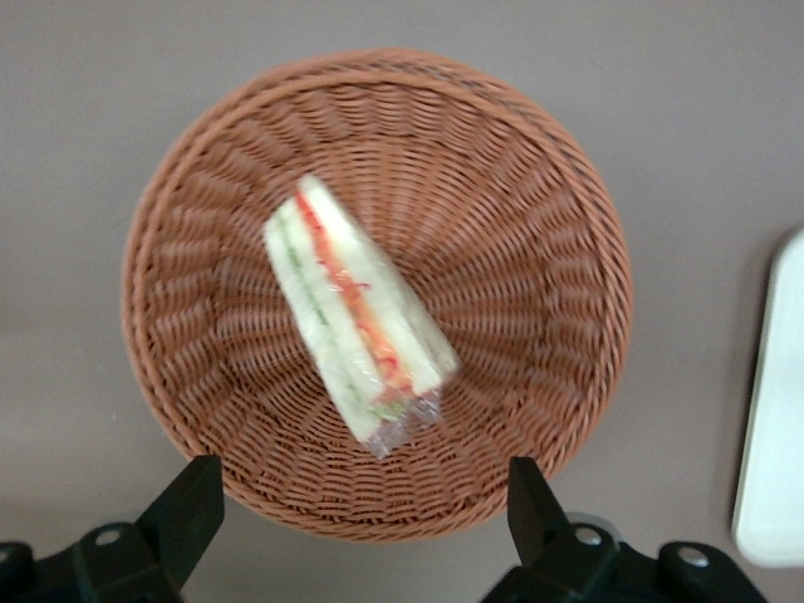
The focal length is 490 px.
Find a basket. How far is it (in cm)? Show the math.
Pixel: (528, 251)
Edges: (170, 436), (582, 153)
Size in the image = √((582 - 170)² + (436 - 153)²) = 500 px
True size ≈ 29.0 cm
Distance from the camera = focal length · true size / size in the image = 490 · 29.0 / 500 = 28.4 cm
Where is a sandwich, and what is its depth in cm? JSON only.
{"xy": [358, 327], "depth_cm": 23.0}
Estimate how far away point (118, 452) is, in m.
0.36
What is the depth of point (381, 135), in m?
0.29
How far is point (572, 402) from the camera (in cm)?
30.2
